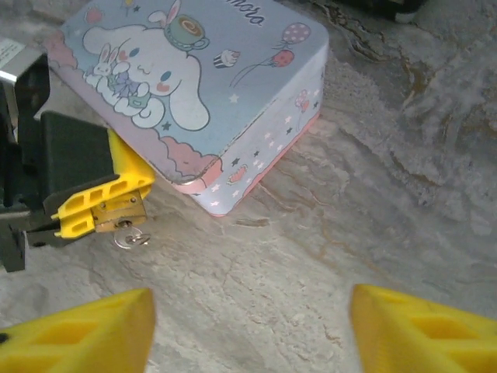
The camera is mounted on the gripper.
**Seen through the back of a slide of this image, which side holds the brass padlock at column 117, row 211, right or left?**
Right

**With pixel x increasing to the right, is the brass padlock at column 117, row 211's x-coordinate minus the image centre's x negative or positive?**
Negative

